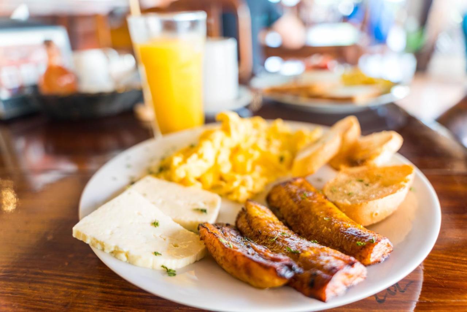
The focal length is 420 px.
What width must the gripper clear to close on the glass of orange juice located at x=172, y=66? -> 3 inches
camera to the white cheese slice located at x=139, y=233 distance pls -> 12 inches
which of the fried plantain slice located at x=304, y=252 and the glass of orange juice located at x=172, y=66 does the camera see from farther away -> the glass of orange juice
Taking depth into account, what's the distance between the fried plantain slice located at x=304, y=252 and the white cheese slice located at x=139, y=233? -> 5 inches
